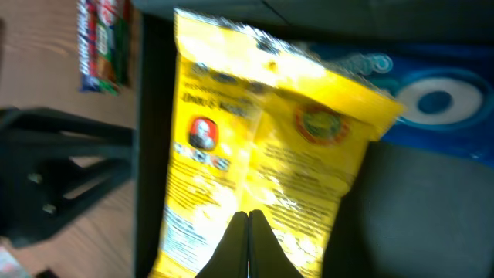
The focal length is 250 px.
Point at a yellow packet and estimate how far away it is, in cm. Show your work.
Position in the image: (279, 120)
Edges: (172, 143), (361, 161)
Apparent span = sqrt((361 - 172)**2 + (161 - 143)**2) = 190 px
Real span ~ 10.1 cm
Depth = focal length * real span / apparent span = 250 * 10.1 / 190 = 13.3 cm
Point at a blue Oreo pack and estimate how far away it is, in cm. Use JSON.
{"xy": [436, 76], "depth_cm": 11.2}
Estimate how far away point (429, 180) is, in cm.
14.3
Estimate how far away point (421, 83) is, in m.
0.115
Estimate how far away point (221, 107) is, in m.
0.132
